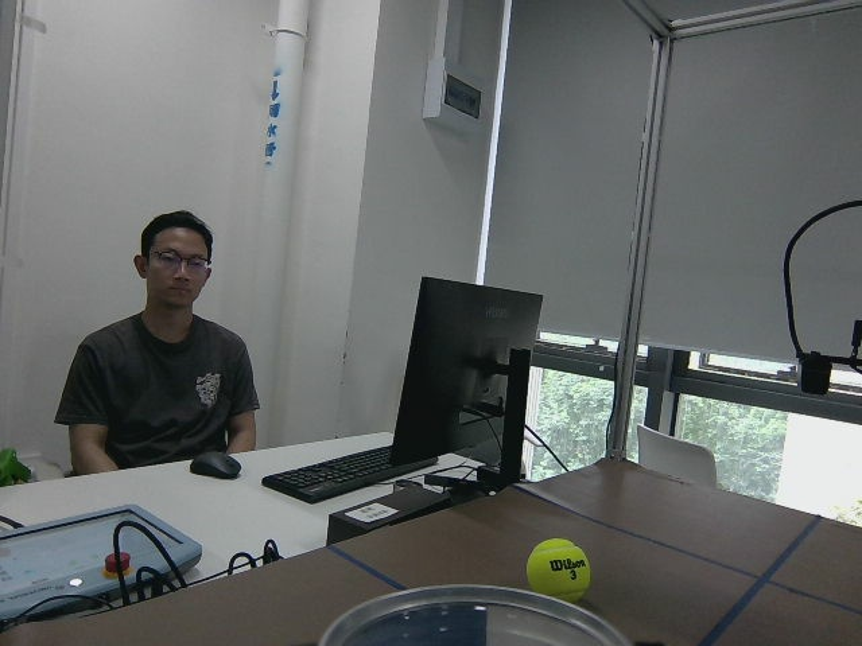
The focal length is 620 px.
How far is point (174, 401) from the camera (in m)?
1.622
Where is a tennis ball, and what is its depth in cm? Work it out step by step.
Position in the image: (558, 565)
Edges: (529, 559), (591, 577)
Apparent span = sqrt((591 - 529)^2 + (577 - 559)^2) = 65 px
Actual span ≈ 6.8 cm
Distance = focal length * actual span / apparent span = 620 * 6.8 / 65 = 64.9 cm
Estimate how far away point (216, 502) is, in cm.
112.6
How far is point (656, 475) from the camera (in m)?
1.244
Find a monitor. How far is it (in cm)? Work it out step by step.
Position in the image: (474, 330)
Edges: (458, 451), (485, 285)
Apparent span = sqrt((485 - 458)^2 + (451 - 285)^2) = 168 px
Actual span ≈ 31.5 cm
Distance = focal length * actual span / apparent span = 620 * 31.5 / 168 = 116.2 cm
